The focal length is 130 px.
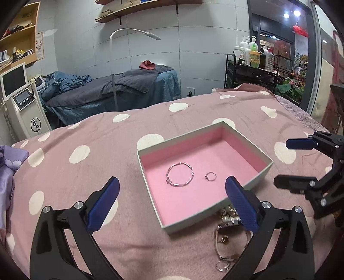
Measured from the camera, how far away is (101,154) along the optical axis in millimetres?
290

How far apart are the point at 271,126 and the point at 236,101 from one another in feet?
0.55

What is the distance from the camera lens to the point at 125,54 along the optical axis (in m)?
1.28

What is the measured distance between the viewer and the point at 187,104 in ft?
1.49

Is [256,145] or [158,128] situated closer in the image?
[256,145]

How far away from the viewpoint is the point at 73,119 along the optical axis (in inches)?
40.95

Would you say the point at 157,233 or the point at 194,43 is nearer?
the point at 157,233

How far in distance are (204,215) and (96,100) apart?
103.1cm

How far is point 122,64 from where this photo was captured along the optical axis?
1360 mm

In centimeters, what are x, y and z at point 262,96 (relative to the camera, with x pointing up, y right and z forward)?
(17.5, 37.6, 43.6)

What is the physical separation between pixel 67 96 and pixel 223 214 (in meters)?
1.53

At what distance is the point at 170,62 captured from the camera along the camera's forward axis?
1.25m

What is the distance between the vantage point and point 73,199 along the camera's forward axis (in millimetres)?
186

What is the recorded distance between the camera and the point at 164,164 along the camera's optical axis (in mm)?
264

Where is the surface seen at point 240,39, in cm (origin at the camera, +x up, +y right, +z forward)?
(98.2, 68.3, 89.4)

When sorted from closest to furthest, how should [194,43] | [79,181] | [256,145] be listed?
1. [79,181]
2. [256,145]
3. [194,43]

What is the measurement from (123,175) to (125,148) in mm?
83
